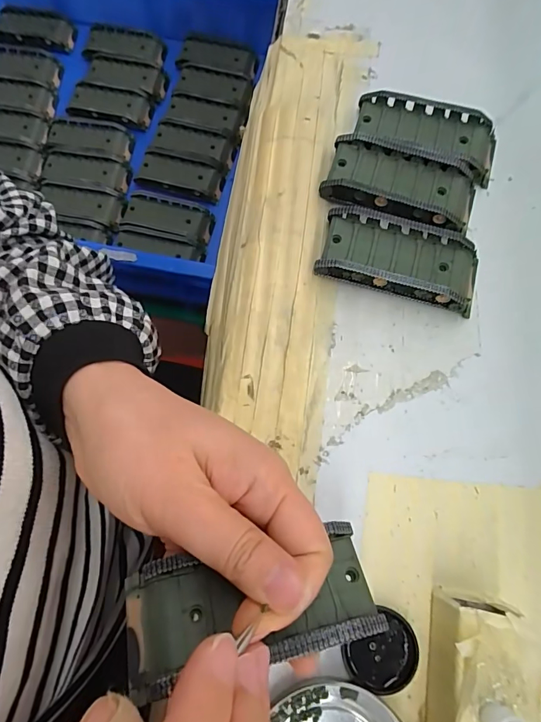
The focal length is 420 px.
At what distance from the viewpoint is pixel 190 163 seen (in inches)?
19.01

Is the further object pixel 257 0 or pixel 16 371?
pixel 257 0

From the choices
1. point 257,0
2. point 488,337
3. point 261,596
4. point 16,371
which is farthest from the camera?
point 257,0

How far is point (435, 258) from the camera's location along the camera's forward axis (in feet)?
0.824

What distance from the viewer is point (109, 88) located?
0.504 meters

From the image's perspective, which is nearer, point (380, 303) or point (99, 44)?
point (380, 303)

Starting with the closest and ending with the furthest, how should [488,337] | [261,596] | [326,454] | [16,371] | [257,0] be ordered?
[261,596] < [16,371] < [326,454] < [488,337] < [257,0]

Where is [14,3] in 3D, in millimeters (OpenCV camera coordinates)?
(-320, -447, 523)

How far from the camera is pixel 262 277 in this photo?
25.4 centimetres

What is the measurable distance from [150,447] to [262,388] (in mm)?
98

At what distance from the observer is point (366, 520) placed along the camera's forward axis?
22.4cm

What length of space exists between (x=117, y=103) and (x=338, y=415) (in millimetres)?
484

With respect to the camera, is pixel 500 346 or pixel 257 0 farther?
pixel 257 0

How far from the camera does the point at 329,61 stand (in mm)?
315

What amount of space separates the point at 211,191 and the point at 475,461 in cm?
39.7

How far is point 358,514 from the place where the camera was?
22.4 centimetres

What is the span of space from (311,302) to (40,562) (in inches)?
7.52

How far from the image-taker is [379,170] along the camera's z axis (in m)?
0.271

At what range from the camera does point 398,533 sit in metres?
0.222

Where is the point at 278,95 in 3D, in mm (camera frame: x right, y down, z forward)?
(6, -192, 303)

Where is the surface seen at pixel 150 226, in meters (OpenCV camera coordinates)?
(-0.131, -0.147, 0.456)

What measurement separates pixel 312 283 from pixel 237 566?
16.5cm

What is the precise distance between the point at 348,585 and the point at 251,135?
290 millimetres
